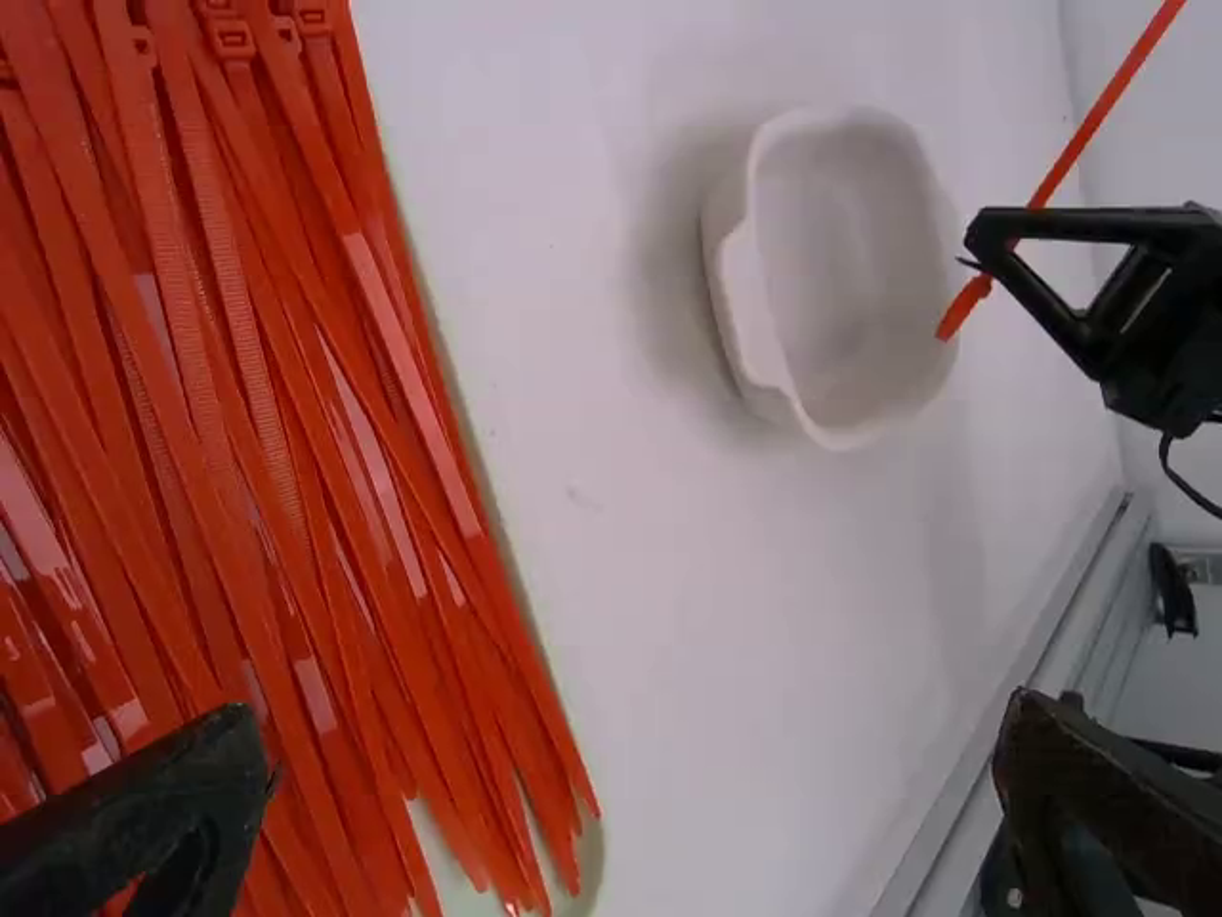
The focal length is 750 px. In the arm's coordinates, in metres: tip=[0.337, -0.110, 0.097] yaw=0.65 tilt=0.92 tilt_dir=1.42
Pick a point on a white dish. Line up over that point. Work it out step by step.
White dish: at (829, 230)
Where the gripper would land: (289, 655)
Offset right in the picture ≈ 0.268 m
Offset up in the picture ≈ 0.198 m
Picture right, in the arm's axes = (cos(yaw), sin(yaw)) = (cos(0.65), sin(0.65)) = (0.796, 0.605)
Picture up, in the arm's axes = (-sin(yaw), cos(yaw)) = (-0.605, 0.796)
Move = offset right * picture right + offset up * picture up = 0.268 * (0.796, 0.605) + 0.198 * (-0.605, 0.796) = (0.094, 0.320) m
New position = tip + move = (0.337, -0.110) + (0.094, 0.320) = (0.431, 0.210) m
Length of the move = sqrt(0.094^2 + 0.320^2) = 0.334 m
Lined up already (within 0.02 m)? 0.334 >= 0.02, so no
